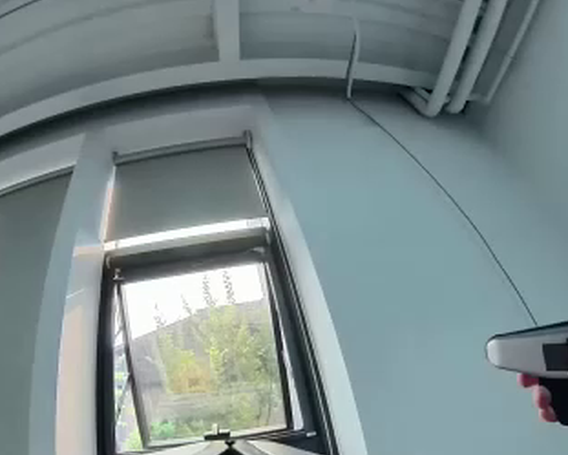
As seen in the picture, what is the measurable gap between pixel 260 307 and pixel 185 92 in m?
1.307

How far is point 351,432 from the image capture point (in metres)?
0.575

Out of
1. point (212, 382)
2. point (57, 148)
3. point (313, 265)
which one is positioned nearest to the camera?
point (313, 265)

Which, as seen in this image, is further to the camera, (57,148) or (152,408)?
(57,148)

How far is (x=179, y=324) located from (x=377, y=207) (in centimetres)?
93.7

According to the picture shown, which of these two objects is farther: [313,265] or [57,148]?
[57,148]

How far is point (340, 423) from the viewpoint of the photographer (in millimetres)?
649

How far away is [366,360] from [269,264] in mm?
583

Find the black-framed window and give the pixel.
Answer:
(205, 359)

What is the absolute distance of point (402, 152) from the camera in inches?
53.34

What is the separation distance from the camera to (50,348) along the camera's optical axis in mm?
532

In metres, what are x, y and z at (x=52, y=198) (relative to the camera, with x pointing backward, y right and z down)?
(-1.220, -1.224, -0.234)

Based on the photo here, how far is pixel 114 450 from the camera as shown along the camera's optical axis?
0.567 m

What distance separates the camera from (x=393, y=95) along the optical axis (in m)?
1.869

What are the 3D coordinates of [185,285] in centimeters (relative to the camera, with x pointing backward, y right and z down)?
(-117.3, -44.3, 25.2)

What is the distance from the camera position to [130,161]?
55.91 inches

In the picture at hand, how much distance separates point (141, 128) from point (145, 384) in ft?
4.221

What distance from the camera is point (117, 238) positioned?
1073 millimetres
